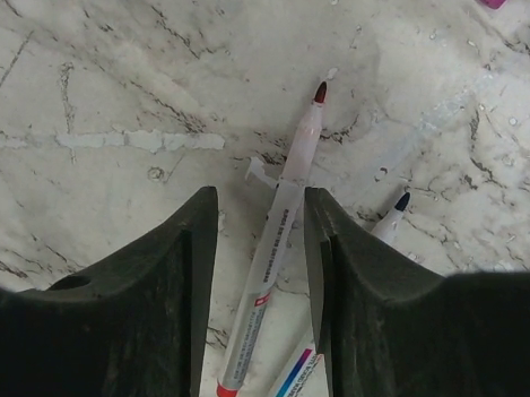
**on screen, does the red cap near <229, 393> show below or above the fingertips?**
The red cap near <229, 393> appears below the fingertips in the image.

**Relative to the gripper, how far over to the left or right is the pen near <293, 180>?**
Probably 1.1 centimetres right.

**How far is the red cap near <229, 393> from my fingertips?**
9.3 centimetres in a straight line.

